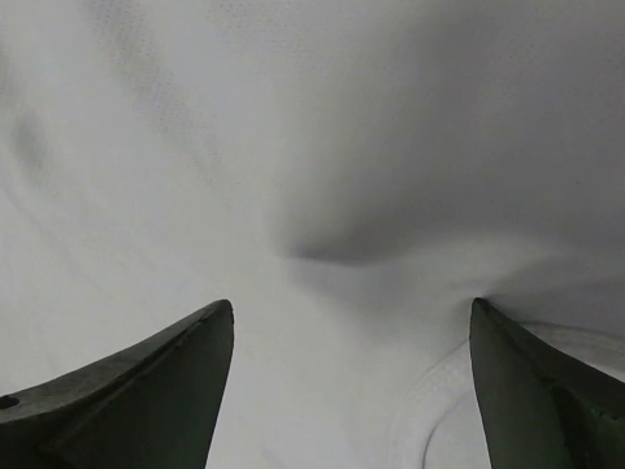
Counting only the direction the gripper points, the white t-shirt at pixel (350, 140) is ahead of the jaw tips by 2.0 cm.
